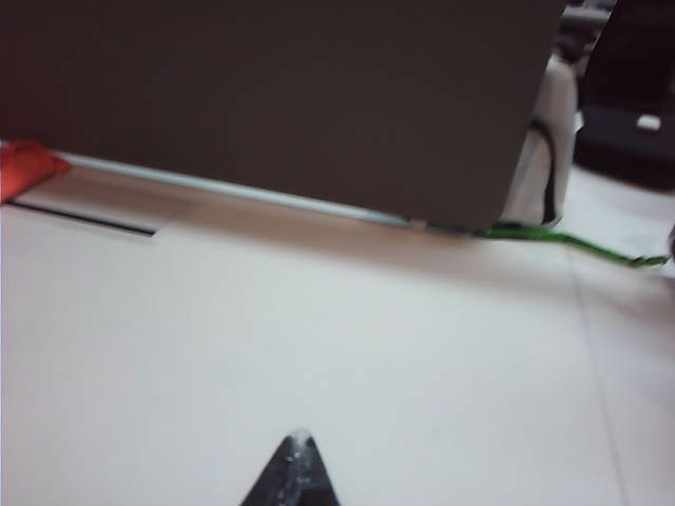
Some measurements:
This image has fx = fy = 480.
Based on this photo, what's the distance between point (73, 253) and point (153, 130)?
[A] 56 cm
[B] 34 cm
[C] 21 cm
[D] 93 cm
C

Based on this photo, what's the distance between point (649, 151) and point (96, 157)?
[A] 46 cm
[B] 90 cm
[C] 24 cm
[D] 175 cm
B

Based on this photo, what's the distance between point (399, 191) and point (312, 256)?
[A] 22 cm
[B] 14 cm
B

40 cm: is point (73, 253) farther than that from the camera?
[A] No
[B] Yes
B

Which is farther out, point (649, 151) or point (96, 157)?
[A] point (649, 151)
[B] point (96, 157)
A

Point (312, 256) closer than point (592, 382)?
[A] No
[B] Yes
A

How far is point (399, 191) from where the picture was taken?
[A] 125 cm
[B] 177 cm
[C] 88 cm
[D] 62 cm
D

